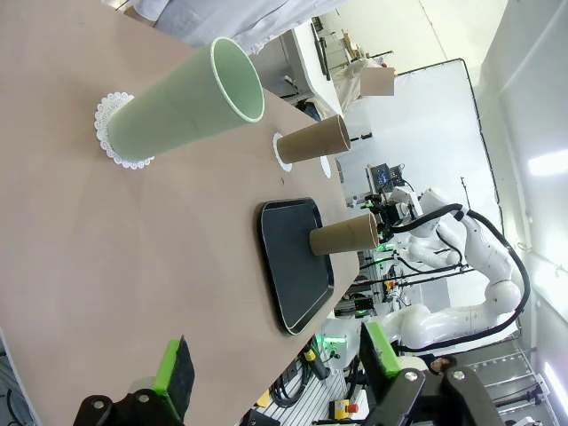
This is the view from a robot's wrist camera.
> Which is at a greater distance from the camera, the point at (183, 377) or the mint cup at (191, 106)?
The mint cup at (191, 106).
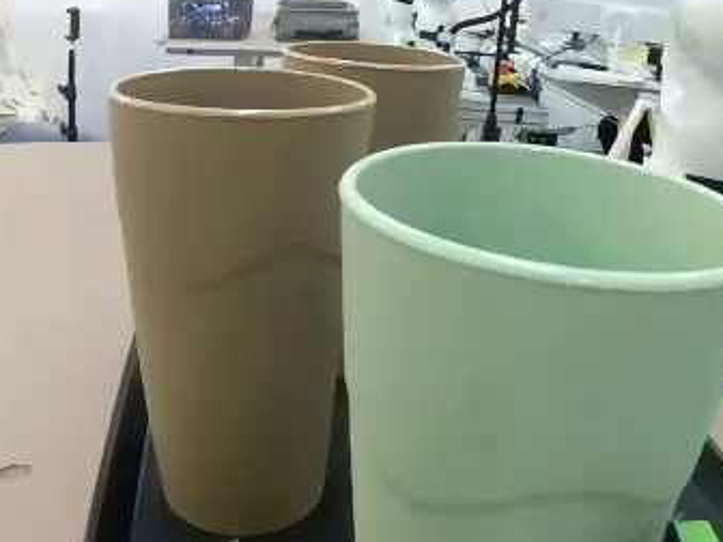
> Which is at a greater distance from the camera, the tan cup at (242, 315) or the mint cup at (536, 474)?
The tan cup.
